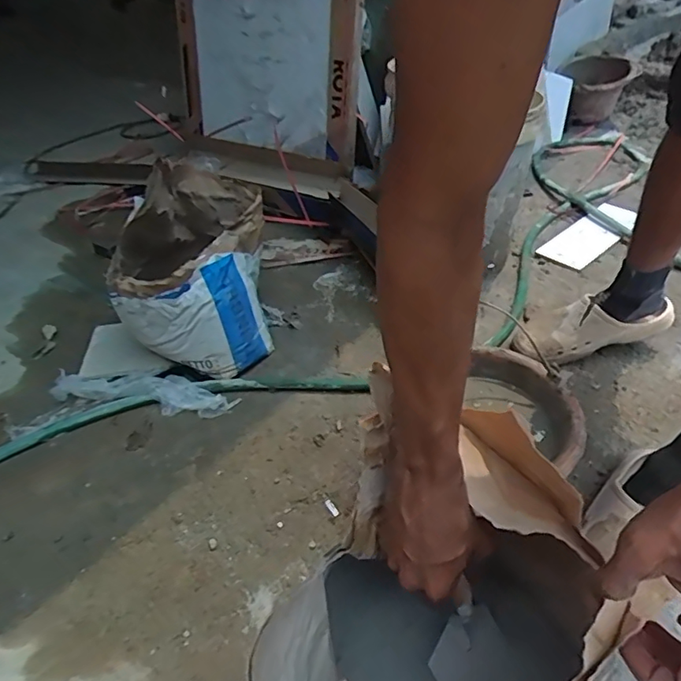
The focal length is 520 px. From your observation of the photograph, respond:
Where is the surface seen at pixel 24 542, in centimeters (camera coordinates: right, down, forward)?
(-44.4, 28.4, 73.1)

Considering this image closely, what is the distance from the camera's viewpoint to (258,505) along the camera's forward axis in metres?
0.774

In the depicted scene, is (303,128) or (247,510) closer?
(247,510)

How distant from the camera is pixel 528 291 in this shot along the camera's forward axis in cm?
113.5

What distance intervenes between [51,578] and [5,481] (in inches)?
8.20

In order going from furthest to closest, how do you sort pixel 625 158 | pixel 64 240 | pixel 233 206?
1. pixel 625 158
2. pixel 64 240
3. pixel 233 206

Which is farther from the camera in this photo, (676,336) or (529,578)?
(676,336)

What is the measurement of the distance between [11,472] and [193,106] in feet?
3.595

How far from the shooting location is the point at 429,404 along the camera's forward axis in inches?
16.05

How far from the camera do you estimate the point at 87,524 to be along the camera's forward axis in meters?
0.759

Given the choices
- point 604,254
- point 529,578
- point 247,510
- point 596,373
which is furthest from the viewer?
point 604,254

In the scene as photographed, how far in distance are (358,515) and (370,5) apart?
1481 millimetres

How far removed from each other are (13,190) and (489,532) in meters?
1.787

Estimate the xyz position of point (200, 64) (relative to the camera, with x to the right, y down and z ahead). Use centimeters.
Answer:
(-39.1, -77.1, 145.2)

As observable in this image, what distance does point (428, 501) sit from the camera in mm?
439

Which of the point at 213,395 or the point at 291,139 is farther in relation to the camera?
the point at 291,139

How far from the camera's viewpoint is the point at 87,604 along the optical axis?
2.189ft

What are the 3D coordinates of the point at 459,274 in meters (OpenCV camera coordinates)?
(0.084, -0.046, 0.364)

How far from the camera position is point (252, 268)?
100.3 centimetres

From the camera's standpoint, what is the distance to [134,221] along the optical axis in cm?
92.9

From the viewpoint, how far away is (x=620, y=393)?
0.896m

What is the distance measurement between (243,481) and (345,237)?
0.718 metres

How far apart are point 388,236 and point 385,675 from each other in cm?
47.3
